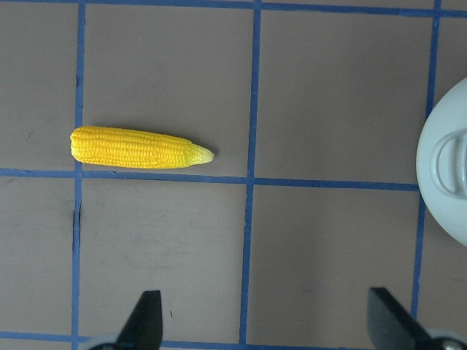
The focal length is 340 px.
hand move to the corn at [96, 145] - left 0.186 m; up 0.068 m; forward 0.270 m
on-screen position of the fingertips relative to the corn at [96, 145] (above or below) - below
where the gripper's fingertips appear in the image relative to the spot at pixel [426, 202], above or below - below
